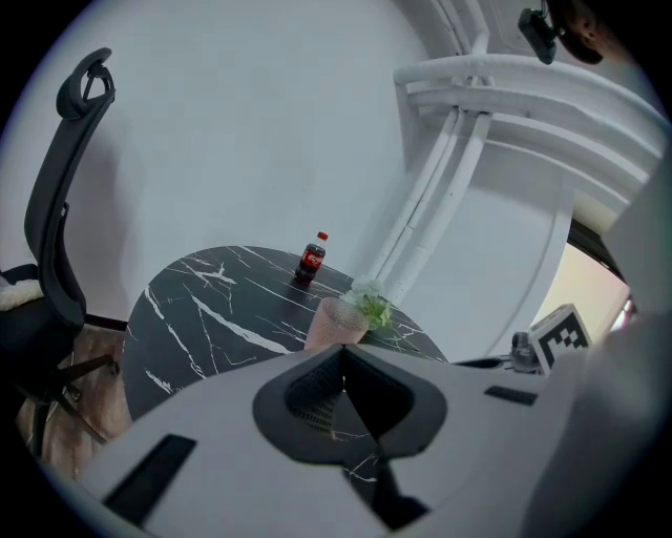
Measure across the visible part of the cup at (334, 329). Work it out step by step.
Real size ≈ 7.1 cm
Edges: (311, 320), (361, 339)
Size in the image = √((361 − 311)² + (339 − 320)²) = 53 px
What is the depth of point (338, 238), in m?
1.005
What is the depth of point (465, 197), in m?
0.756
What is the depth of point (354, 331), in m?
0.197
